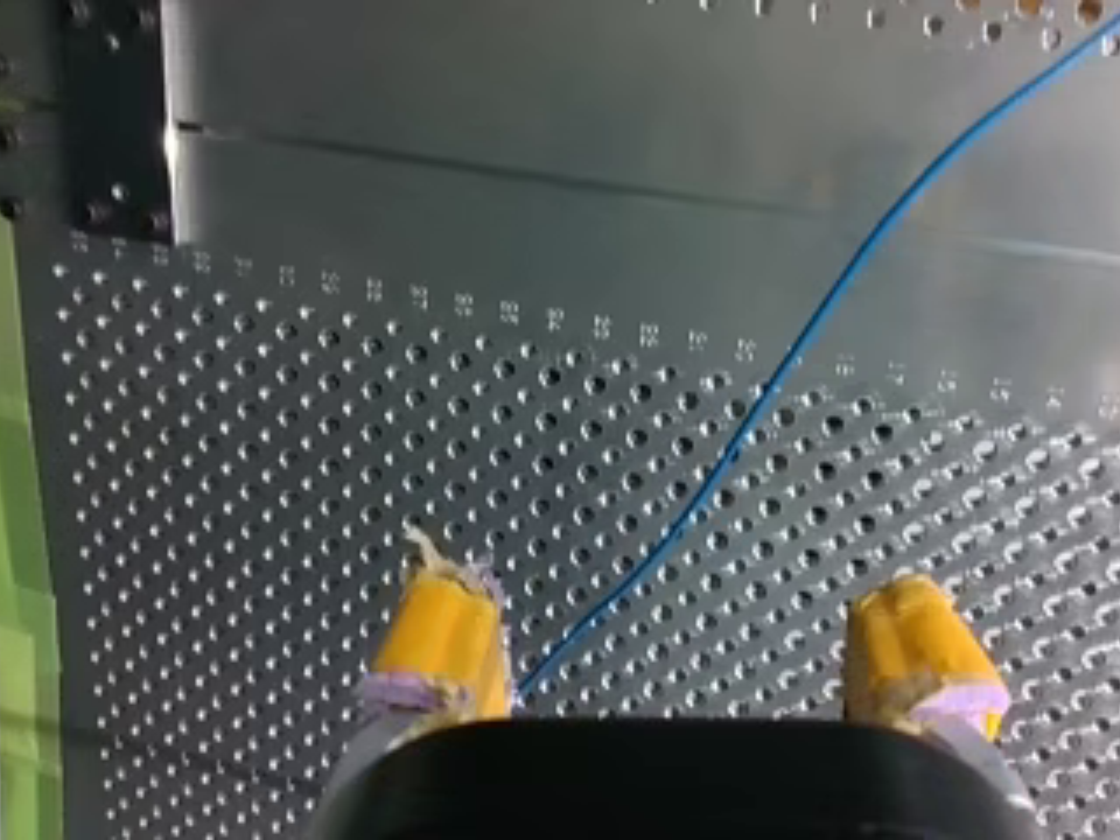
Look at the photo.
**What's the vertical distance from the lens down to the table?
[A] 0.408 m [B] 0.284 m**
A

